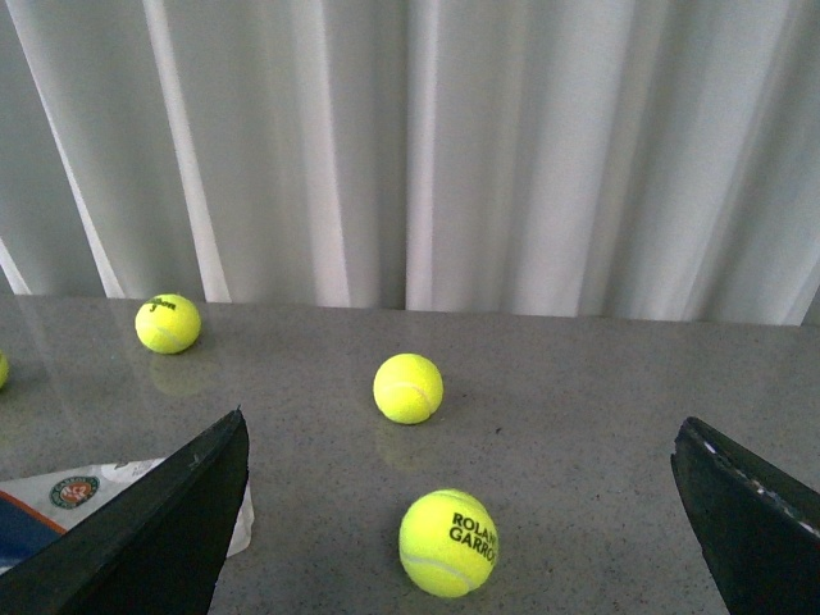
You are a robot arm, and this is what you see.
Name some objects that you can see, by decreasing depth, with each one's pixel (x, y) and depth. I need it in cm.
gray curtain: [643, 159], 62.2 cm
yellow tennis ball: [165, 323], 56.4 cm
yellow tennis ball: [408, 388], 46.8 cm
yellow tennis ball: [450, 543], 32.0 cm

